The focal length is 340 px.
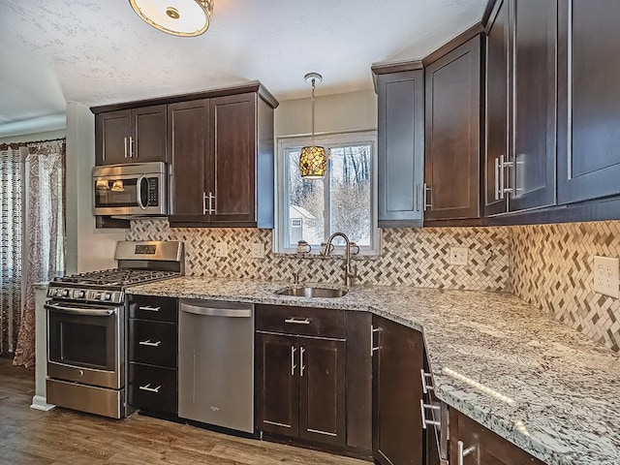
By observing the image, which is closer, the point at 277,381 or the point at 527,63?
the point at 527,63

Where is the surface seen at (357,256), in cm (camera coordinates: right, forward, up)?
(37, 260, -18)

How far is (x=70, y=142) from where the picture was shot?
292cm

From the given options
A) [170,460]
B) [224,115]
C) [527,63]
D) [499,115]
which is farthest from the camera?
[224,115]

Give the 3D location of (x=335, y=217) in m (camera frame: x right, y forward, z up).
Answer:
(0.21, 2.75, 0.12)

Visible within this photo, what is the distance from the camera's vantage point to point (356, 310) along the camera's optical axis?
1.97 meters

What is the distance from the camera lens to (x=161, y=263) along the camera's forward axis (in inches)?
122

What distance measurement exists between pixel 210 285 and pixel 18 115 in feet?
8.61

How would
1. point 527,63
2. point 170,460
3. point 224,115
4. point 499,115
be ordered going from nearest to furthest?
point 527,63 → point 499,115 → point 170,460 → point 224,115

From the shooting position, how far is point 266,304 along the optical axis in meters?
2.14

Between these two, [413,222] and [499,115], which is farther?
[413,222]

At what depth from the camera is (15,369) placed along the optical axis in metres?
3.37

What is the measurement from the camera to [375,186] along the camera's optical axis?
2641 millimetres

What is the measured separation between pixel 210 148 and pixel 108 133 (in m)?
1.05

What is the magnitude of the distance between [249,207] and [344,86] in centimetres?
116

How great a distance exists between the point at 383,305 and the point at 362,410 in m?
0.63

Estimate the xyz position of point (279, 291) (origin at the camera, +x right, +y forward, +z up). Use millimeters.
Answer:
(-218, 2426, -419)

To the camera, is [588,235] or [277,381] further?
[277,381]

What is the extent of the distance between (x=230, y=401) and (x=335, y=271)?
1165mm

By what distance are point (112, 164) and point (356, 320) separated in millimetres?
2450

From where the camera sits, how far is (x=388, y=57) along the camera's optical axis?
213 centimetres

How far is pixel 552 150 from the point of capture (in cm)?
93

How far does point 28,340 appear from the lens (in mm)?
3422
